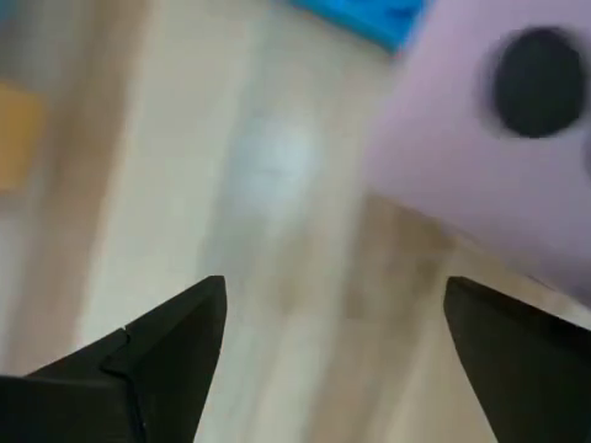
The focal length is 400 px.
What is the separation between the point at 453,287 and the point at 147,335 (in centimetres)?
7.3

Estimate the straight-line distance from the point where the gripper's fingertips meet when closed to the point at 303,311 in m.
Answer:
0.04

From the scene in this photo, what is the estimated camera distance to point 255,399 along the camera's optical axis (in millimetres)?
154

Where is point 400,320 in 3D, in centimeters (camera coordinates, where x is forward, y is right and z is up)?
(14.3, 3.8, -3.6)

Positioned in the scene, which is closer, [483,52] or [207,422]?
[483,52]

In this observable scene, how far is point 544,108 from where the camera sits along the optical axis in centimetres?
6.1

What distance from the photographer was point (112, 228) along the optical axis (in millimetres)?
162

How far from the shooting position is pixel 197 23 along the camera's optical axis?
15.1 cm

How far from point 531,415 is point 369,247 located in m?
0.08

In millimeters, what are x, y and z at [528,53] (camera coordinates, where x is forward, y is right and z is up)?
(61, 36, 26)

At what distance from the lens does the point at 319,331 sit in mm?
148

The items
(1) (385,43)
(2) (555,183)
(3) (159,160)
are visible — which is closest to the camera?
(2) (555,183)

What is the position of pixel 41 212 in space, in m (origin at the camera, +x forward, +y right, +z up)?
(0.167, -0.105, 0.004)

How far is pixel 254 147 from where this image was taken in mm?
150

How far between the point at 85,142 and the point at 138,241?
46 millimetres

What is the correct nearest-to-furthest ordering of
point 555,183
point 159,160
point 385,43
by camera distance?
point 555,183 → point 385,43 → point 159,160

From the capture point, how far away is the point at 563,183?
0.200 feet

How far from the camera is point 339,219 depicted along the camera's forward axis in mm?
145

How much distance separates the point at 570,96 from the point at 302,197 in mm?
97

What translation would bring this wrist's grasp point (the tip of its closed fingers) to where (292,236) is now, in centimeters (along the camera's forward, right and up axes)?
(3.9, -1.4, 1.4)

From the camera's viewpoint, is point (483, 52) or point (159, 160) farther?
point (159, 160)

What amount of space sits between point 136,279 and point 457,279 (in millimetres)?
122

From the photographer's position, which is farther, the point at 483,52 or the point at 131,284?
the point at 131,284

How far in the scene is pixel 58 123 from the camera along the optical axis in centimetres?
16.4

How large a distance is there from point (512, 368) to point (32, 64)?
0.20 m

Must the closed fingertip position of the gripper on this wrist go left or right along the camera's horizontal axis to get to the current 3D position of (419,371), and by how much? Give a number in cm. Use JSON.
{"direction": "right", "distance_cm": 3.2}

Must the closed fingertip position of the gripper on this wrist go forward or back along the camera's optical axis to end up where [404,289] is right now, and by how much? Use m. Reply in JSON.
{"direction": "forward", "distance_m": 0.033}
